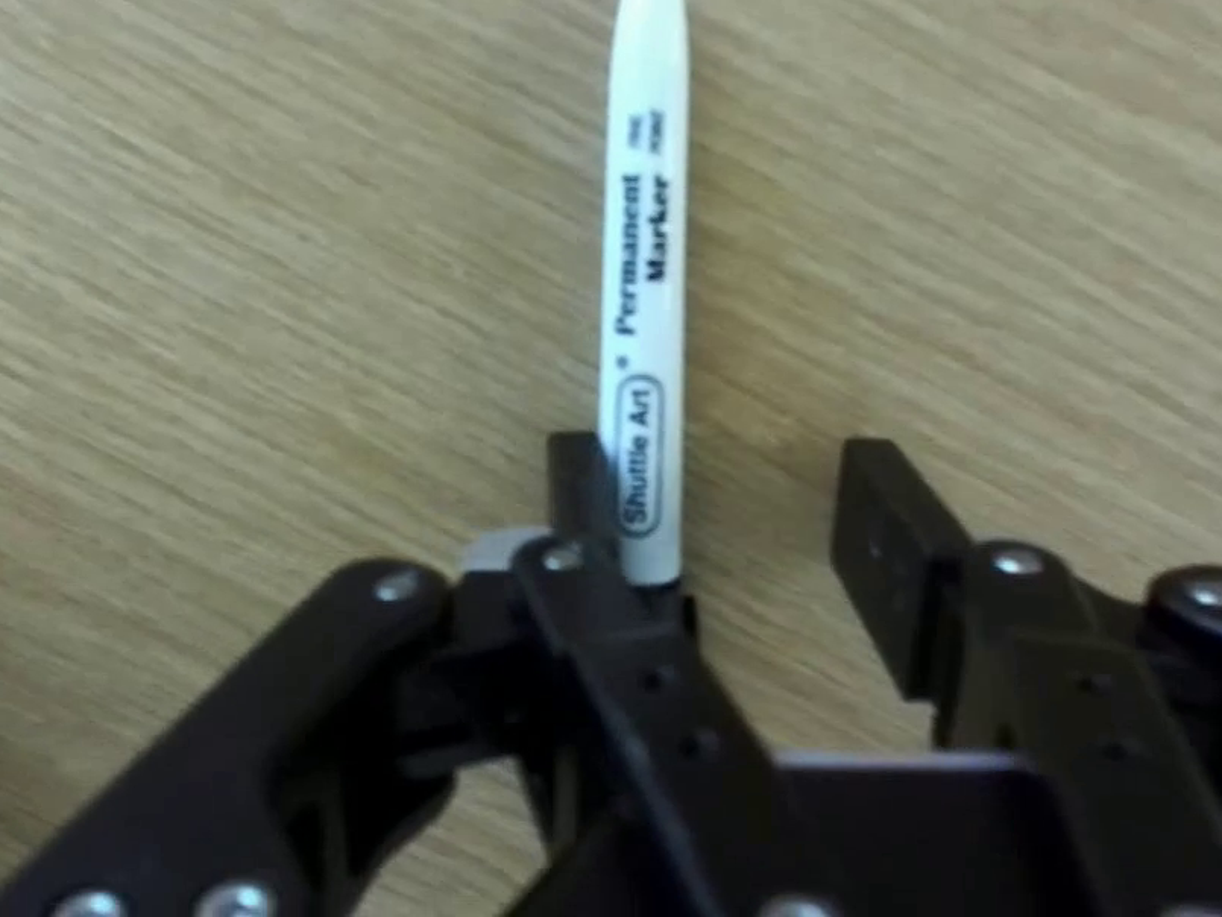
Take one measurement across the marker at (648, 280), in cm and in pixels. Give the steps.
Real span ≈ 1.1 cm
Edges: (602, 280), (685, 281)
Span in the image = sqrt((685 - 602)^2 + (281 - 280)^2) = 83 px
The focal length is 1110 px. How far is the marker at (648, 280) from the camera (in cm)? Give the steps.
Distance = focal length * real span / span in the image = 1110 * 1.1 / 83 = 14.7 cm
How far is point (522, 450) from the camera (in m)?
0.17
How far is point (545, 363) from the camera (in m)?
0.16
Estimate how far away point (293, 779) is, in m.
0.09
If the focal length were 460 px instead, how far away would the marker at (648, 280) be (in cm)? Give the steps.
Distance = focal length * real span / span in the image = 460 * 1.1 / 83 = 6.1 cm
